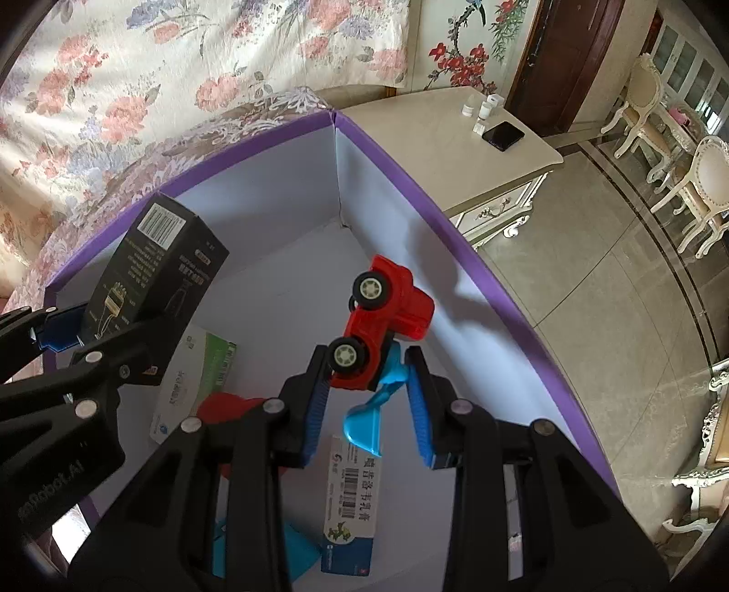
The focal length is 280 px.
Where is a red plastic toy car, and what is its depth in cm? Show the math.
Location: (386, 305)
Edges: (358, 389), (405, 268)
Span in pixels = sqrt((405 - 358)^2 + (389 - 268)^2) = 130 px
Actual span: about 4.9 cm
Depth = focal length * actual span / span in pixels = 280 * 4.9 / 130 = 10.6 cm
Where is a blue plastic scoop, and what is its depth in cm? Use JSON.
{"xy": [363, 418], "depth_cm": 10.7}
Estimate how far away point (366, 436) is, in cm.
10.5
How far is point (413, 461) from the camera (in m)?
0.167
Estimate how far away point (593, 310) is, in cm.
94.9
